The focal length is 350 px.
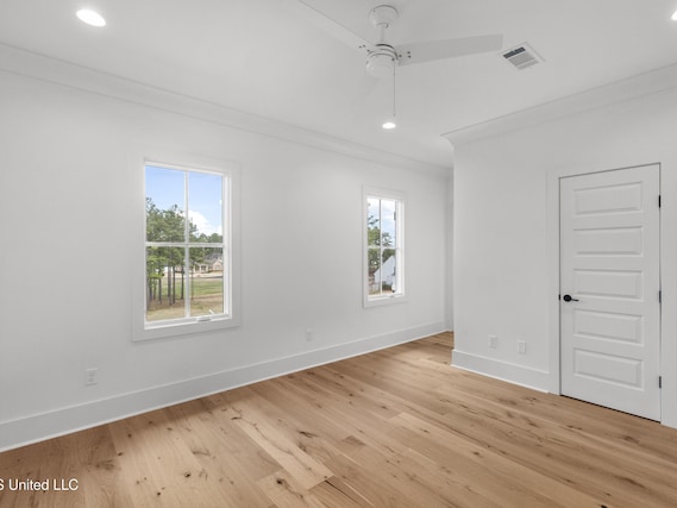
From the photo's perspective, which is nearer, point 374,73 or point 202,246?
point 374,73

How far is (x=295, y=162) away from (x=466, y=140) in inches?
79.7

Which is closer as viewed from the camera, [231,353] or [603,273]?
[603,273]

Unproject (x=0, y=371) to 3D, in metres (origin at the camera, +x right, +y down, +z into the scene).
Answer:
(-2.36, 0.82, 2.59)

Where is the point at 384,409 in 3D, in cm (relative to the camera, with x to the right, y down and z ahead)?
(41, 136, 306)

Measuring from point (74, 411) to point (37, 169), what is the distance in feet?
6.05

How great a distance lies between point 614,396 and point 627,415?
0.54 ft

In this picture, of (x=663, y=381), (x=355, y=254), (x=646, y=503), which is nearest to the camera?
(x=646, y=503)

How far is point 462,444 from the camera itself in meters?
2.48

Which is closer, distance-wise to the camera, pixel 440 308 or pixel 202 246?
pixel 202 246

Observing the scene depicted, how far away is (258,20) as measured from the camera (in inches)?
85.7

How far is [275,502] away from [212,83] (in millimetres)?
3080

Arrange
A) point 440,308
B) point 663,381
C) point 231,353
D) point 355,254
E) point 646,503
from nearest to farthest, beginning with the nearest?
point 646,503 → point 663,381 → point 231,353 → point 355,254 → point 440,308

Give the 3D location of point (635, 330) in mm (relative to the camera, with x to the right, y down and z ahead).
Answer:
(2507, 641, 2857)

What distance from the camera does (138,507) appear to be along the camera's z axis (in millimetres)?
1961

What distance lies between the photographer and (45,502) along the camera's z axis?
6.65 feet

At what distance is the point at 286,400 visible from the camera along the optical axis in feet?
10.8

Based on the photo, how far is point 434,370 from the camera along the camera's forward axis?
406 cm

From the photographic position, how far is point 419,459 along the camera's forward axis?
2311mm

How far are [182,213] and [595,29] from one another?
11.6ft

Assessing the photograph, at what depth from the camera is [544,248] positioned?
3.43 m

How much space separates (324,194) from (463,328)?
2.34 m

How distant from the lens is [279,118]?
12.4 feet
